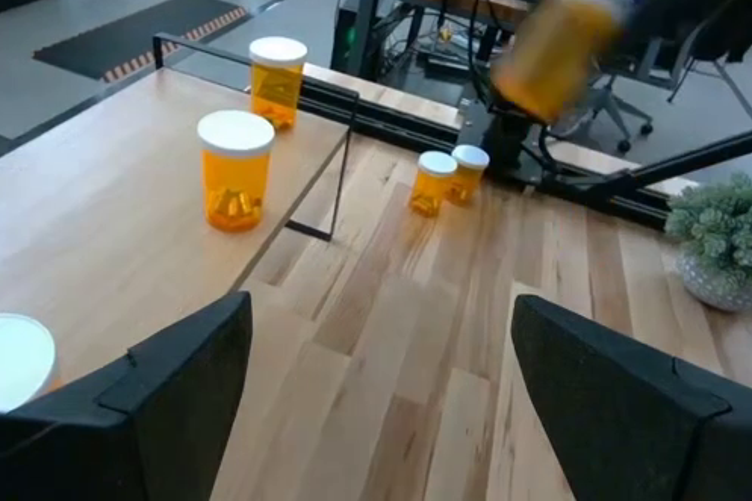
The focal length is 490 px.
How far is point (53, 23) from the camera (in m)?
2.550
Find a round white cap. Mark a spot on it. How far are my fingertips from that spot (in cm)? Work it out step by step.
Where the fingertips would meet: pixel (393, 318), depth ≈ 11.0 cm
Round white cap: pixel (276, 52), depth ≈ 37.5 cm
Forward = object depth - fingertip depth = 37.5 - 11.0 = 26.5 cm
Right of the fingertips ≈ -6.5 cm
Down from the fingertips ≈ -15.7 cm
Straight-line distance = √(forward² + right² + down²) = √(26.5² + (-6.5)² + (-15.7)²) = 31.5 cm
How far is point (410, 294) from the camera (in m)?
0.494
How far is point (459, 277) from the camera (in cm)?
52.3
